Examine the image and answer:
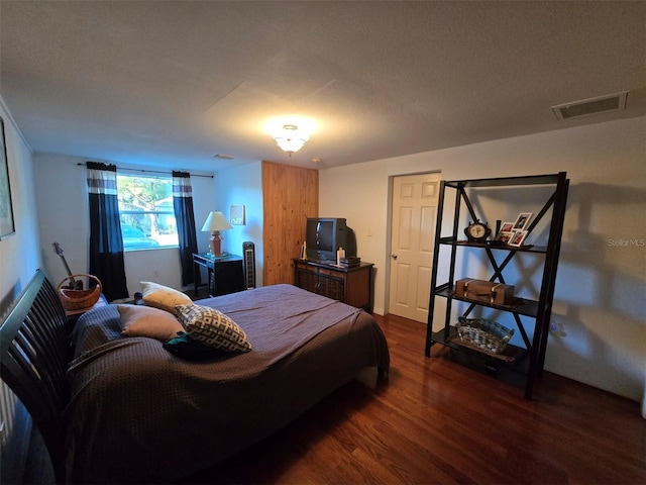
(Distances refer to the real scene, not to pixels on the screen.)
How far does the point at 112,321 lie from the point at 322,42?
6.58 feet

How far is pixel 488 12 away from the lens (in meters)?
0.97

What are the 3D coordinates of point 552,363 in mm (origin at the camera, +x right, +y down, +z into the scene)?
(2156, 1133, 2408)

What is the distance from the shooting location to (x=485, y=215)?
2729 mm

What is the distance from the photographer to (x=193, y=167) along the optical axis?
14.1 feet

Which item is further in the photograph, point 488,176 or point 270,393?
point 488,176

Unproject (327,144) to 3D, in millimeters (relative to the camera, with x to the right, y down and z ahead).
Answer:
(50, -1065, 2803)

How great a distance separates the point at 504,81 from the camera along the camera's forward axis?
146cm

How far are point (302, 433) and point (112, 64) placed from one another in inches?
94.2

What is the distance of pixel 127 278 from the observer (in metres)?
4.10

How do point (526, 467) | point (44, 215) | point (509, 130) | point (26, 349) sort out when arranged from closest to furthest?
point (26, 349), point (526, 467), point (509, 130), point (44, 215)

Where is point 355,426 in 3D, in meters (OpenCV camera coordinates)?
(0.22, 1.26, 1.76)

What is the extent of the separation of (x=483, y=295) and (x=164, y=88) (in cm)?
291

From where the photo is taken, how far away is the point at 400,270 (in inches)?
143

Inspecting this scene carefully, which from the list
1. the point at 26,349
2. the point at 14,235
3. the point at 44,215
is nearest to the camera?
the point at 26,349

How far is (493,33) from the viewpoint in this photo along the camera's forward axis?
1.08m

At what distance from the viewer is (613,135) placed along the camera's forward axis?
80.9 inches

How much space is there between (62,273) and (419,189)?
16.4ft

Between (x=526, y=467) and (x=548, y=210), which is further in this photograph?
(x=548, y=210)

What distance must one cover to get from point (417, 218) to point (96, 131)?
142 inches

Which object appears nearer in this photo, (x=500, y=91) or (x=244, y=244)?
(x=500, y=91)

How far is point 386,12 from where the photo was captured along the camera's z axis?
0.97m

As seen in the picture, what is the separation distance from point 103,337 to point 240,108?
5.55 ft
